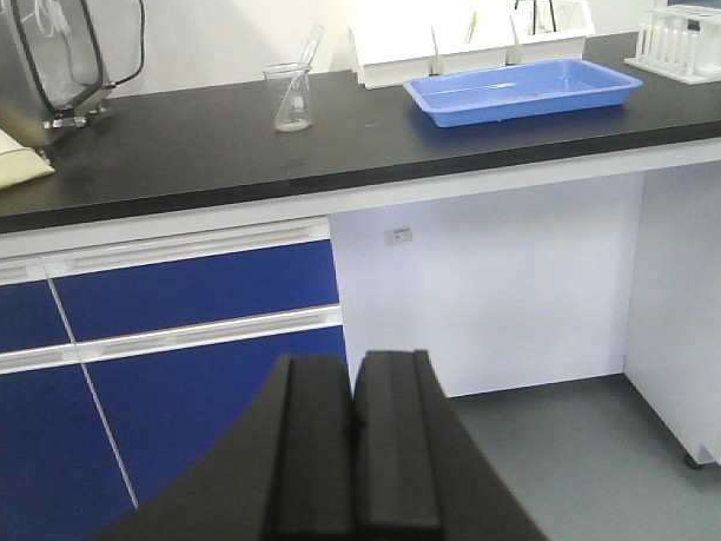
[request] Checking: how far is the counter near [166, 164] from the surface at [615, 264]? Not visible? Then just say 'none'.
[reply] approx 0.969 m
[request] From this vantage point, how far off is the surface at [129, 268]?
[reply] Roughly 0.793 m.
